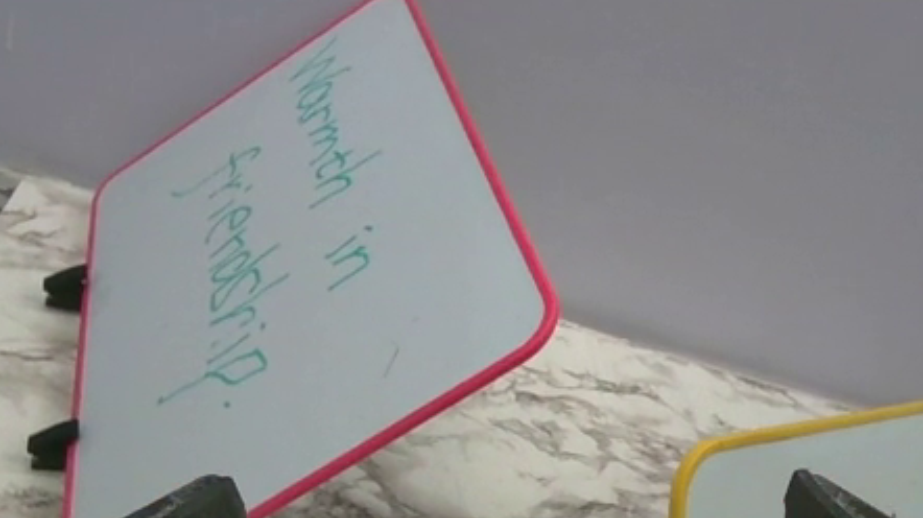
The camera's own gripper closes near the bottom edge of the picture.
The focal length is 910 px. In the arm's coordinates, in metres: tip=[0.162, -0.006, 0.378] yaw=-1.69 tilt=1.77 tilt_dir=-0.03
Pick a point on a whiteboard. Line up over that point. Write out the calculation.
Whiteboard: at (322, 295)
Where the gripper would land: below the picture
Error right in the picture ≈ -0.045 m
Error up in the picture ≈ 0.320 m
Picture right, in the arm's axes = (cos(yaw), sin(yaw)) = (cos(-1.69), sin(-1.69)) = (-0.119, -0.993)
Picture up, in the arm's axes = (-sin(yaw), cos(yaw)) = (0.993, -0.119)
Move = error right · picture right + error up · picture up = -0.045 · (-0.119, -0.993) + 0.320 · (0.993, -0.119) = (0.323, 0.007) m
Goal = tip + move = (0.162, -0.006) + (0.323, 0.007) = (0.485, 0.001) m
Length of the move = √(0.323² + 0.007²) = 0.323 m
Lined up before moving (within 0.02 m)? 0.323 ≥ 0.02, so no
